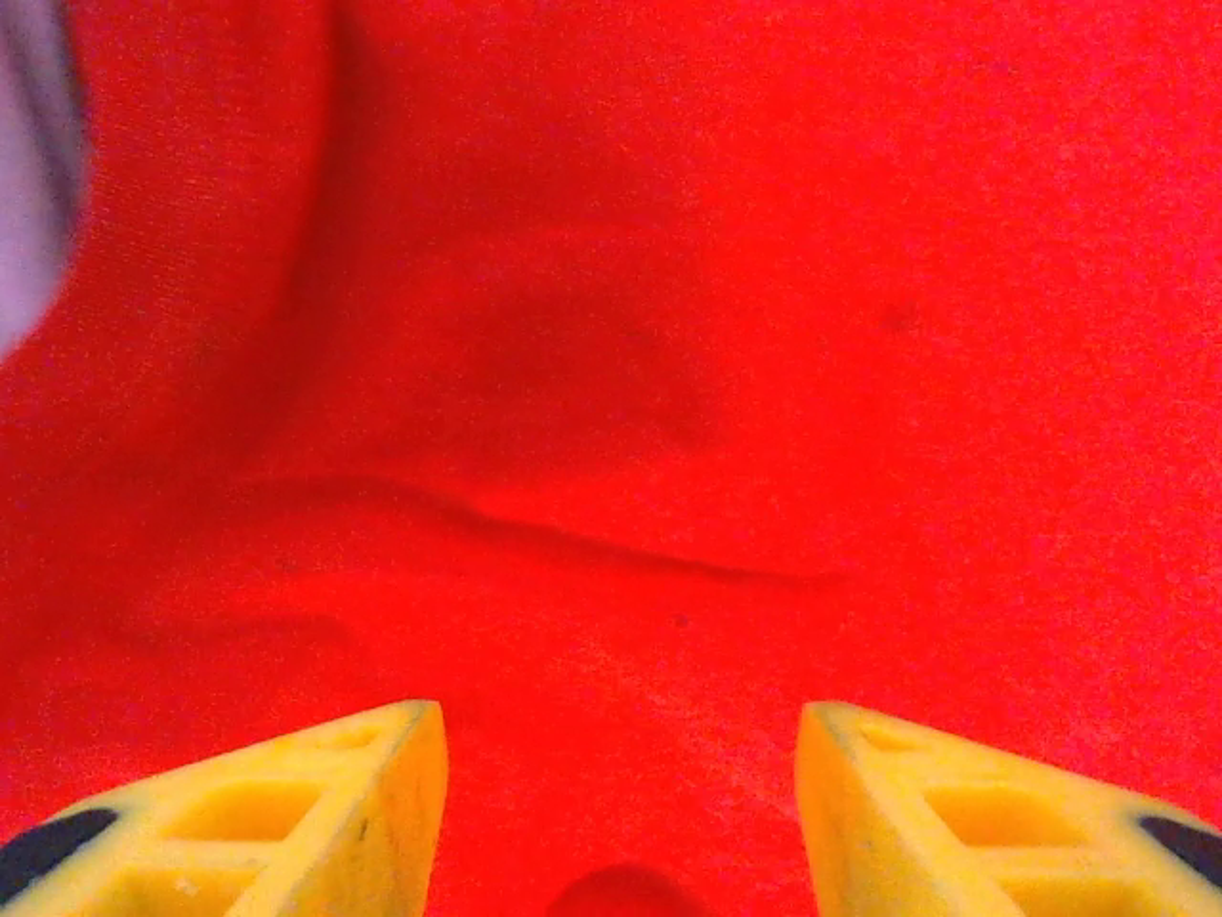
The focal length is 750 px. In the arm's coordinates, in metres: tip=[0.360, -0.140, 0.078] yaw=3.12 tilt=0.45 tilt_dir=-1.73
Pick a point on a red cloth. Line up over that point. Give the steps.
Red cloth: at (621, 381)
Spot straight below the gripper: (602, 588)
Error right in the picture ≈ 0.003 m
Error up in the picture ≈ 0.042 m
Picture right, in the arm's axes = (cos(yaw), sin(yaw)) = (cos(3.12), sin(3.12)) = (-1.000, 0.022)
Picture up, in the arm's axes = (-sin(yaw), cos(yaw)) = (-0.022, -1.000)
Move = error right · picture right + error up · picture up = 0.003 · (-1.000, 0.022) + 0.042 · (-0.022, -1.000) = (-0.004, -0.042) m
Target = tip + move = (0.360, -0.140) + (-0.004, -0.042) = (0.356, -0.182) m
Distance to move = √((-0.004)² + (-0.042)²) = 0.042 m
Lined up before moving (within 0.02 m)? 0.042 ≥ 0.02, so no
